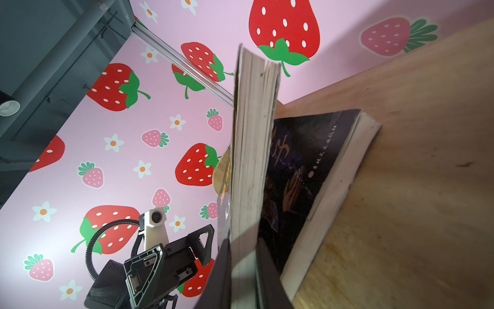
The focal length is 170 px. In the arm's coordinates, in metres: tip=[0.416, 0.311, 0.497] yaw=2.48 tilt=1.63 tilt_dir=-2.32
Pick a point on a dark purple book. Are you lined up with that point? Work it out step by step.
Dark purple book: at (301, 165)
Spot straight below the gripper: (312, 292)
Offset right in the picture ≈ 0.044 m (measured parallel to the ground, though from here the point appears left of the landing spot)
Offset up in the picture ≈ 0.065 m
Picture right, in the arm's axes = (cos(yaw), sin(yaw)) = (cos(2.48), sin(2.48)) = (-0.789, 0.614)
Picture up, in the arm's axes = (-sin(yaw), cos(yaw)) = (-0.614, -0.789)
Move = offset right × picture right + offset up × picture up = 0.044 × (-0.789, 0.614) + 0.065 × (-0.614, -0.789) = (-0.075, -0.024) m
Goal = tip + move = (0.416, 0.311) + (-0.075, -0.024) = (0.341, 0.287) m
Length of the move = √((-0.075)² + (-0.024)²) = 0.079 m
Lined up (within 0.02 m)? 0.079 ≥ 0.02, so no
